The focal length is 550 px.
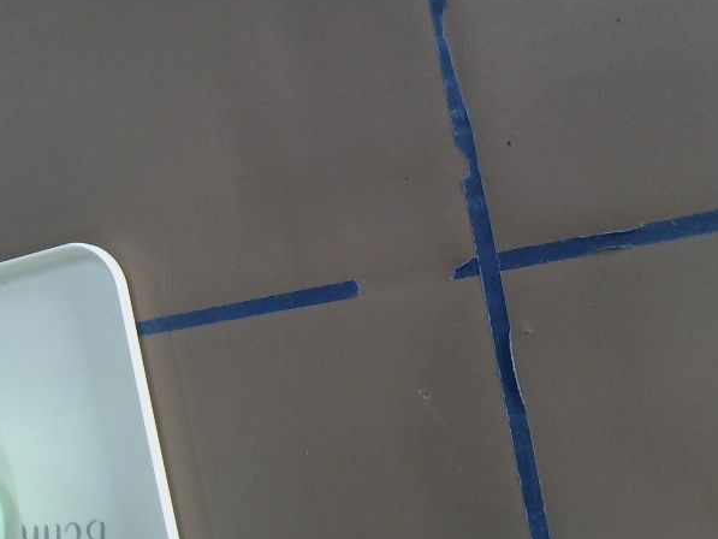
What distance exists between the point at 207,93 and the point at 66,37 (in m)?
0.11

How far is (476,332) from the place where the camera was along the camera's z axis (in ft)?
0.96

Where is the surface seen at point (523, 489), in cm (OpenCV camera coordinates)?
(8.6, 11.4, 28.9)

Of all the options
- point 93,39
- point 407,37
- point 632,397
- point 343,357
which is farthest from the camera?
point 93,39

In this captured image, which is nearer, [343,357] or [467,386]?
[467,386]

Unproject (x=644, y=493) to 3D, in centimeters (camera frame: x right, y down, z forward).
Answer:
(14.0, 11.0, 27.2)

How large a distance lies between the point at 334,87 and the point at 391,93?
0.108 feet

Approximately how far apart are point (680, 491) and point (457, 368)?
0.392ft

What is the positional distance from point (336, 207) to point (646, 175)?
158mm

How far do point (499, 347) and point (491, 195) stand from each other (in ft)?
0.26

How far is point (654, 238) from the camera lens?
0.860ft

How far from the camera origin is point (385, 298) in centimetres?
30.6

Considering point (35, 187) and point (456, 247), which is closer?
point (456, 247)

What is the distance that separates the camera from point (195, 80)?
333 millimetres

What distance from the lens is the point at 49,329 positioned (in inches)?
14.94

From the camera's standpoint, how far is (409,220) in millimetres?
299

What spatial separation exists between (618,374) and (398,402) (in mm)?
114

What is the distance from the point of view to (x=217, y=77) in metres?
0.33

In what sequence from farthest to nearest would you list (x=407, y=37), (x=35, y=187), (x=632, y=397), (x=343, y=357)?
1. (x=35, y=187)
2. (x=343, y=357)
3. (x=407, y=37)
4. (x=632, y=397)

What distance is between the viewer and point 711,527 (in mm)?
263

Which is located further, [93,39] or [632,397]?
[93,39]

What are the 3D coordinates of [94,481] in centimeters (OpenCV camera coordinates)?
(-17.7, 14.2, 37.5)

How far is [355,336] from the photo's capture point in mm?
313
